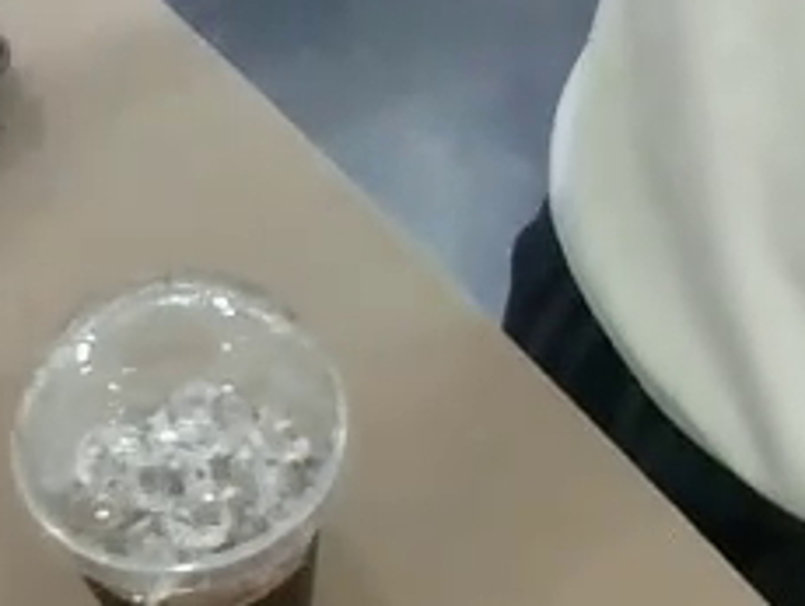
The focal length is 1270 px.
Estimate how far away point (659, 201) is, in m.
0.522
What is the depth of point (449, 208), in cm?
186.0
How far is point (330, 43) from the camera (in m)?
2.120
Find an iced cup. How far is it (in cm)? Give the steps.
Position in the image: (176, 446)
Edges: (15, 455), (319, 522)
Span in pixels = sqrt((319 - 15)^2 + (522 - 455)^2) = 311 px
Actual span: about 8.3 cm
Distance = focal length * actual span / span in pixels = 1270 * 8.3 / 311 = 33.9 cm
